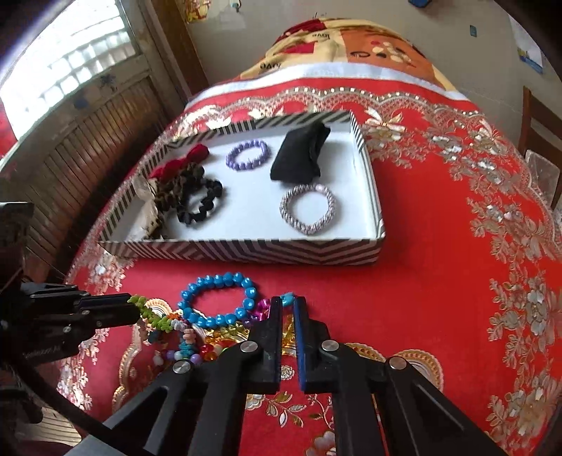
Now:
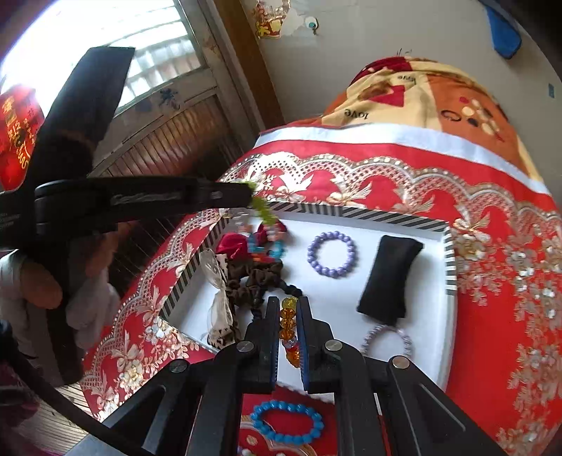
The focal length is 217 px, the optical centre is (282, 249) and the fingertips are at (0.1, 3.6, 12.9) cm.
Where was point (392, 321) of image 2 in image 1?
[308, 181]
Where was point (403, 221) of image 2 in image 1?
[309, 119]
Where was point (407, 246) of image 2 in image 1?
[311, 126]
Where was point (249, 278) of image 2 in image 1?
[175, 187]
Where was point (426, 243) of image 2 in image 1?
[335, 132]
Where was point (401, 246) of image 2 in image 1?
[305, 128]
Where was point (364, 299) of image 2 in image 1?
[275, 168]
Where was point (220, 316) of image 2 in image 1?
[148, 217]
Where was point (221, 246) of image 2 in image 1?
[152, 174]
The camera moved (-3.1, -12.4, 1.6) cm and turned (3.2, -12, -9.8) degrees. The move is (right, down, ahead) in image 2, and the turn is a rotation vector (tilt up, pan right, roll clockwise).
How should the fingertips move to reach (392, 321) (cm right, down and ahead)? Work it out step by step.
Same point in image 1: (308, 181)
Lens distortion: too large to triangulate
Depth ≈ 18.9 cm
Right of the camera ≈ 11.0 cm
Down from the camera ≈ 7.3 cm
Offset = (right, down, depth) − fingertips = (11.0, 7.3, 18.9) − (0.1, 3.6, 12.9) = (10.9, 3.7, 6.0) cm
Between the fingers? no
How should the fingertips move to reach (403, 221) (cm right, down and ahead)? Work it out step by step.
Same point in image 1: (309, 119)
Lens distortion: too large to triangulate
Depth ≈ 24.9 cm
Right of the camera ≈ 15.7 cm
Down from the camera ≈ -3.6 cm
Offset = (right, down, depth) − fingertips = (15.7, -3.6, 24.9) − (0.1, 3.6, 12.9) = (15.6, -7.2, 12.0) cm
Between the fingers? no
